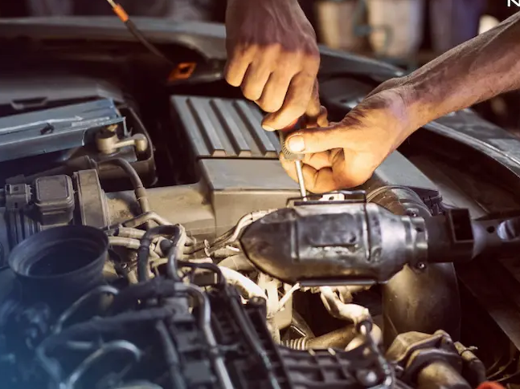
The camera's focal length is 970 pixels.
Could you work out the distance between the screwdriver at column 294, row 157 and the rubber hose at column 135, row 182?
about 19.8 cm
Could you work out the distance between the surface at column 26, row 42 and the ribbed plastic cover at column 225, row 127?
about 38.9 cm
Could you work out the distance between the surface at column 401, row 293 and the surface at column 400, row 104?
about 25.6 cm
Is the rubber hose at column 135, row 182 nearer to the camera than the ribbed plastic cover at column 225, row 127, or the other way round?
the rubber hose
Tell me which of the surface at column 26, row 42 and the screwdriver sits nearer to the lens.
the screwdriver
